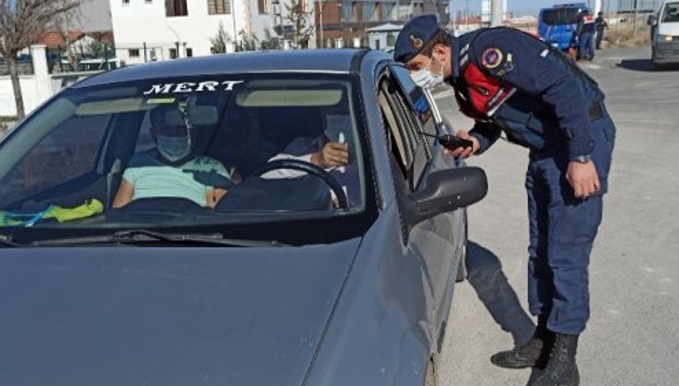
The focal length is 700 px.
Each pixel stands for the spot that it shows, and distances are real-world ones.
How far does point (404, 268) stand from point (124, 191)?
1.22m

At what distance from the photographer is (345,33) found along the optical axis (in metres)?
53.7

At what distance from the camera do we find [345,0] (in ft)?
189

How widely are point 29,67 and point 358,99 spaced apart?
21.7m

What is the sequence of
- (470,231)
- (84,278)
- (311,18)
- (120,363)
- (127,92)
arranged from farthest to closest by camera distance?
(311,18), (470,231), (127,92), (84,278), (120,363)

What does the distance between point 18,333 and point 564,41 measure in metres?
28.7

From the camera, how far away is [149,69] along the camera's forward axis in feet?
10.9

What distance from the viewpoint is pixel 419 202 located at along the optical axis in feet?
8.31

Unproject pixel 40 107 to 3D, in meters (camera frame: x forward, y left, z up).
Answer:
(3.24, 1.38, 0.39)

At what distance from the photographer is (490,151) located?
950cm

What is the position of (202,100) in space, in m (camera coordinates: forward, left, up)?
(2.97, 0.58, 0.39)

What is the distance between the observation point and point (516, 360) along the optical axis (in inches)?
141

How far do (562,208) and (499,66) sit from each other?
74 cm

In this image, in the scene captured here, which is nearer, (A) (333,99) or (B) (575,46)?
(A) (333,99)

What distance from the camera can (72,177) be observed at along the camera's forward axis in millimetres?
3175

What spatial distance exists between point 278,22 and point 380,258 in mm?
46739

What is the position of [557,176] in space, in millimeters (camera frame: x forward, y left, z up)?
(3206, -1001, 76)

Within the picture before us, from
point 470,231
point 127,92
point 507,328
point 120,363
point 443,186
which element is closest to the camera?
point 120,363

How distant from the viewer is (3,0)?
58.7ft

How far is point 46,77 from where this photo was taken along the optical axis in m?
19.7

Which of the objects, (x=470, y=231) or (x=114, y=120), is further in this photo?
(x=470, y=231)

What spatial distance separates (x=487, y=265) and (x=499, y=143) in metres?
5.39

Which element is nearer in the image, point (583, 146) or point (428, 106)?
point (583, 146)
